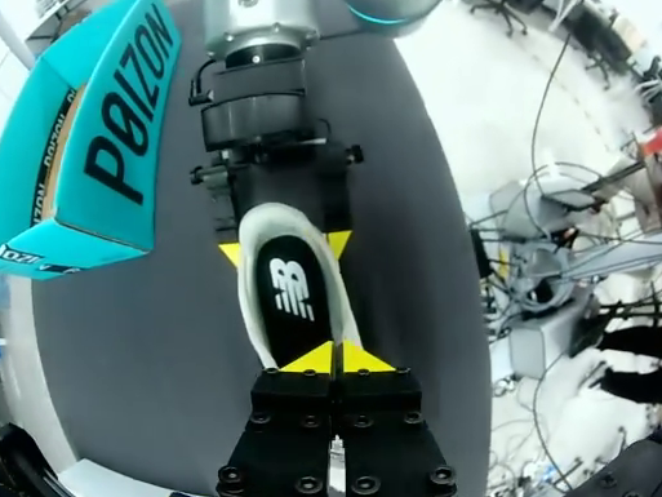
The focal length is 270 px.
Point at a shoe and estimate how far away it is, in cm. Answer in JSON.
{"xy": [294, 304], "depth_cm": 23.3}
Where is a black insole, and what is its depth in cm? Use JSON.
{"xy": [289, 274], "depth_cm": 23.6}
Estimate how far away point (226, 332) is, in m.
0.258
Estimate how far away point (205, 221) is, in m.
0.281
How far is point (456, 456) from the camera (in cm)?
24.2
